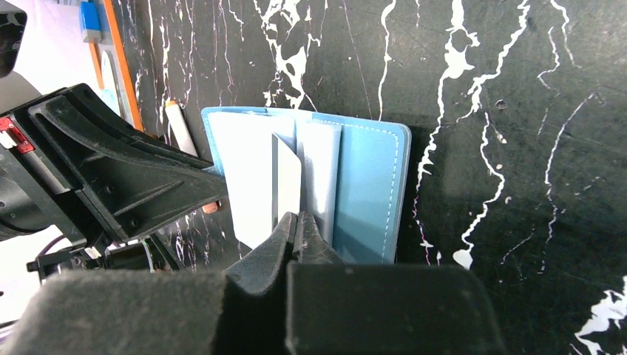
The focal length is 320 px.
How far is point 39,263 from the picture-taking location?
0.409 m

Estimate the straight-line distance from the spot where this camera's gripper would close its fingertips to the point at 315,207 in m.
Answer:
0.014

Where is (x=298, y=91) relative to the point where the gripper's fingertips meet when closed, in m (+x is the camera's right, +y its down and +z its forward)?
(-0.001, -0.066, 0.024)

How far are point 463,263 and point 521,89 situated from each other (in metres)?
0.063

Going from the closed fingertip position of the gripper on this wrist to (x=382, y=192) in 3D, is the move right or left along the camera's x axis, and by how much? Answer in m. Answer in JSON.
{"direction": "right", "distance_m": 0.036}

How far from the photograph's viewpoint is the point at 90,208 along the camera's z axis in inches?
8.05

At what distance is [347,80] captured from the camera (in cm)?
14.6

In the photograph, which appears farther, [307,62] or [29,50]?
[29,50]

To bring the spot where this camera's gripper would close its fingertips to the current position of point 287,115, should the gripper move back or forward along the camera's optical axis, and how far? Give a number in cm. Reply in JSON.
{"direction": "forward", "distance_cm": 2.5}

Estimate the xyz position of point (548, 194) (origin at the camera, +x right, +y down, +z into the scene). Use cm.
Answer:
(6.9, 0.4, 9.3)

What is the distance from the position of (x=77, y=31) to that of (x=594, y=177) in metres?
0.798

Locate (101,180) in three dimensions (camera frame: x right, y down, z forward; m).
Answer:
(-0.138, 0.000, 0.206)

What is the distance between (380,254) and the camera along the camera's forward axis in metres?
0.138

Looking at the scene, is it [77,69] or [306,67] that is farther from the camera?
[77,69]

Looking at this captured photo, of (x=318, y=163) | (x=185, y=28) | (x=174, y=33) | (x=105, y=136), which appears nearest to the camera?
(x=318, y=163)

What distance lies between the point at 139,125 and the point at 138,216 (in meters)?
0.193

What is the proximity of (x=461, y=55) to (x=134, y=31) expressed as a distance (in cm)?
43.3

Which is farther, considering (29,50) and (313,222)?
(29,50)

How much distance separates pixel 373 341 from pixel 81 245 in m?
0.233

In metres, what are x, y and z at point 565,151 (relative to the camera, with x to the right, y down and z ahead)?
(0.070, -0.008, 0.089)

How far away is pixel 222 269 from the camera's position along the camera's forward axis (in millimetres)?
308

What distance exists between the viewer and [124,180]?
0.212 metres

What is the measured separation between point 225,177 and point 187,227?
172 mm

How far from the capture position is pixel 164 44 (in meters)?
0.325

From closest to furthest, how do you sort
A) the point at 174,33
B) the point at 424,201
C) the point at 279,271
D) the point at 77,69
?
the point at 279,271, the point at 424,201, the point at 174,33, the point at 77,69

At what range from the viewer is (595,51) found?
0.081 meters

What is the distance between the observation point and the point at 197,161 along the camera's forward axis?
23.4 cm
